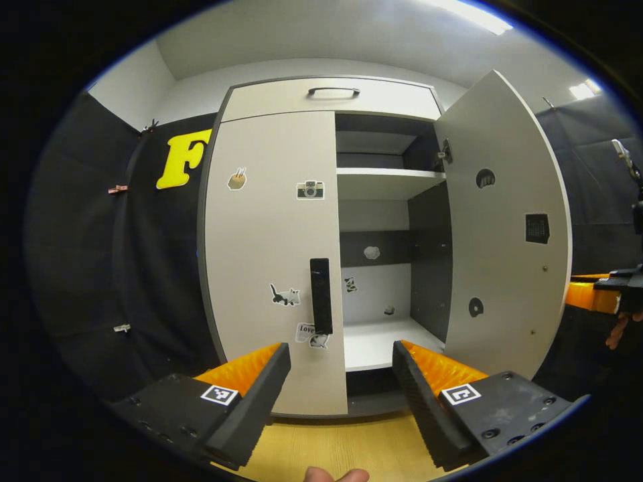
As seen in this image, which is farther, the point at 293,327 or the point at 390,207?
the point at 390,207

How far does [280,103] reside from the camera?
0.382 metres

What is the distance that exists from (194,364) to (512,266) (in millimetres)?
1215

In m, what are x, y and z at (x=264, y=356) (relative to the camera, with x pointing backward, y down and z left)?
(-0.121, 0.087, 0.040)

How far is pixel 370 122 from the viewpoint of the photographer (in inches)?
16.80

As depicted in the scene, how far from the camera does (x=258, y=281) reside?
1.207 feet

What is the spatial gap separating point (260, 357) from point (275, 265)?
256 mm

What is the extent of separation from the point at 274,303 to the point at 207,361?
77.2 cm

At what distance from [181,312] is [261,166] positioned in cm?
80.0

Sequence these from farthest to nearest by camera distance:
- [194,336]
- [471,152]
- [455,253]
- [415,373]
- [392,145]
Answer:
[194,336]
[392,145]
[455,253]
[471,152]
[415,373]

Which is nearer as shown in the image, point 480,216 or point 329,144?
point 480,216

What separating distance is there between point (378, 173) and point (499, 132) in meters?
0.259

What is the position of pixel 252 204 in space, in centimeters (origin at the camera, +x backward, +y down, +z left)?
(-37.1, -7.5, 12.7)

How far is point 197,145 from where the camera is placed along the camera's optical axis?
76.4 cm

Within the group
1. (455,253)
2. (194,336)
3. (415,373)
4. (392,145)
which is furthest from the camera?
(194,336)

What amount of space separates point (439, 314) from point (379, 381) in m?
0.333

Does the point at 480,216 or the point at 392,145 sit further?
the point at 392,145

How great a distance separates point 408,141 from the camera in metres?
0.526

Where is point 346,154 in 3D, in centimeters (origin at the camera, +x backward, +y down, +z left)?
(-65.2, -32.3, -7.8)

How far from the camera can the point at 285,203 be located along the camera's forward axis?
371 millimetres

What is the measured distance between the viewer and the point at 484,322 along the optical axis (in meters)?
0.260

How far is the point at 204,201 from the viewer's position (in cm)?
36.9

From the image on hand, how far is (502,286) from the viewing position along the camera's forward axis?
0.231 meters
